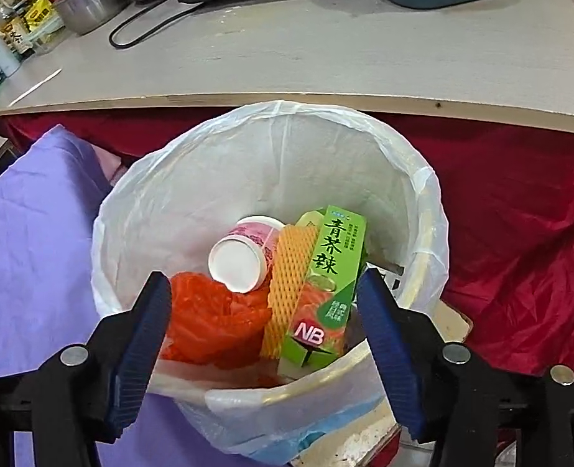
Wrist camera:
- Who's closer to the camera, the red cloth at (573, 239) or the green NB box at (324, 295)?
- The green NB box
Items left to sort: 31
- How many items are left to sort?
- There are 31 items left to sort.
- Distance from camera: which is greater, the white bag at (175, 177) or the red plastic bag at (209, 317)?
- The white bag
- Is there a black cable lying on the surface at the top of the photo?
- Yes, a black cable is lying on that surface.
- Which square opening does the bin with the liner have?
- The bin's opening is round, not square.
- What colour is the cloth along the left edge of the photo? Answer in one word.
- Purple
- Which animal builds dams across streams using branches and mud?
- The beaver builds dams across streams using branches and mud.
